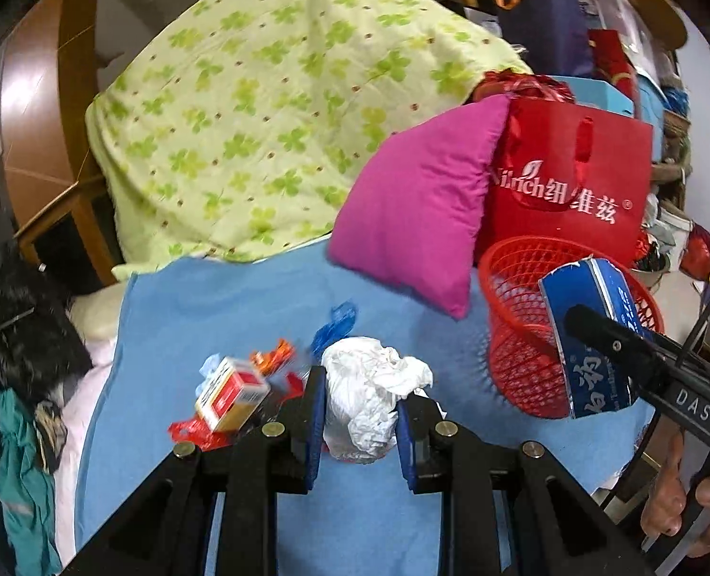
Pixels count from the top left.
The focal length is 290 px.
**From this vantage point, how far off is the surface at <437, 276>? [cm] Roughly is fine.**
43 centimetres.

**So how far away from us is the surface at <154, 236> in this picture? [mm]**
883 millimetres.

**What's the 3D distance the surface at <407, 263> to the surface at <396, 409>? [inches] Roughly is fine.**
15 inches.

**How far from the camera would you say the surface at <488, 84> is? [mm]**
453 millimetres.

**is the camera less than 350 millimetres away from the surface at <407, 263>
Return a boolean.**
False

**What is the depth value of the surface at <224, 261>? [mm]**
744 millimetres.

